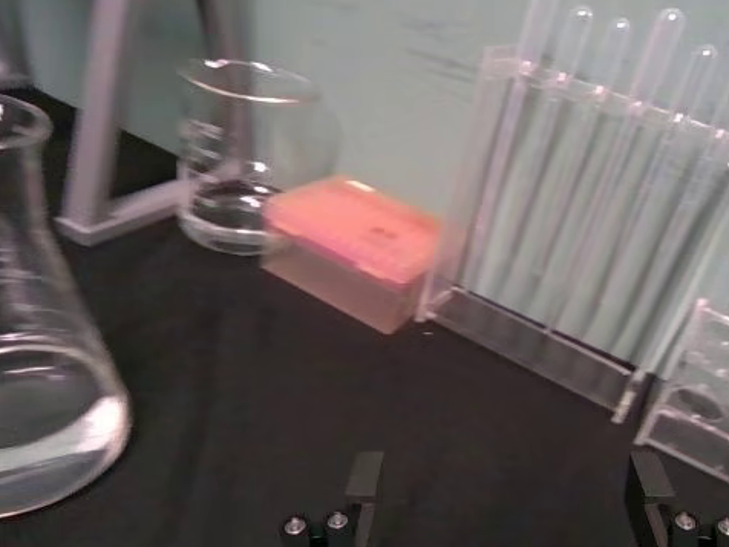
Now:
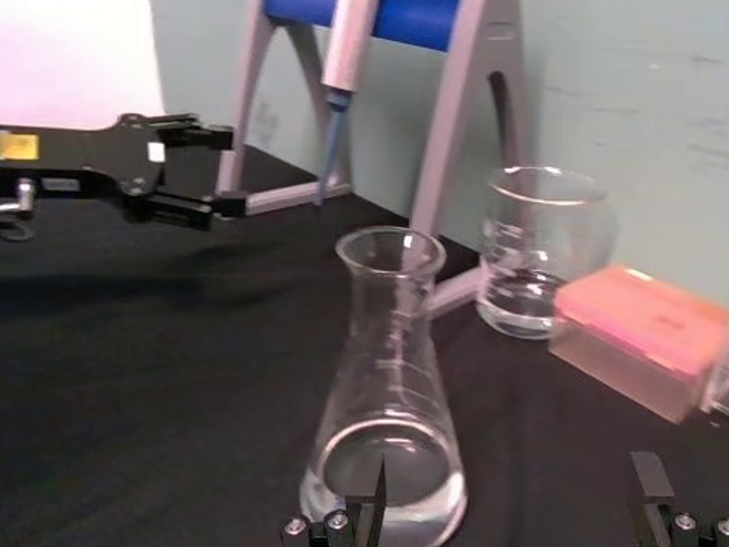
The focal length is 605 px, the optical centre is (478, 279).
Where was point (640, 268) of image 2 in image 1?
[363, 180]
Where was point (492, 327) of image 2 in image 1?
[199, 244]
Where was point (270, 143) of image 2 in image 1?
out of view
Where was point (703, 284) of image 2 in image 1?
[424, 196]
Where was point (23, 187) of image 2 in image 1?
out of view
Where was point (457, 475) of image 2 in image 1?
[112, 400]
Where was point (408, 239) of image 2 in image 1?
out of view
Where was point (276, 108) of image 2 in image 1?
out of view
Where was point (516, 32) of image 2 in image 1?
out of view
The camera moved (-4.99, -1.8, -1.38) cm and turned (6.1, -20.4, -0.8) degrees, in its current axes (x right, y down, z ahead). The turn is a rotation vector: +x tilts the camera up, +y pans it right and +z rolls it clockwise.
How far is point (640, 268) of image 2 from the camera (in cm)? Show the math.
Match in image 1: (363, 180)
Lens distortion: small
Corrected for the turn = (363, 180) rotated by (-6.1, 20.4, 0.8) degrees = (582, 246)
Shift in x = 582 - 640 = -58 px
Pixels from centre = 582 - 478 = 104 px
Depth = (focal length * move right - pixels from centre * move ahead) / shift = (605 * (-4.99) - 104 * (-1.38)) / (-58) = (-3018.95 - (-143.52)) / (-58) = -2875.43 / (-58) = 49.6 cm
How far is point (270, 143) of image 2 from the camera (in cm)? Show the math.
Match in image 1: out of view, so can't triangulate
Depth by eye: about 84.7 cm
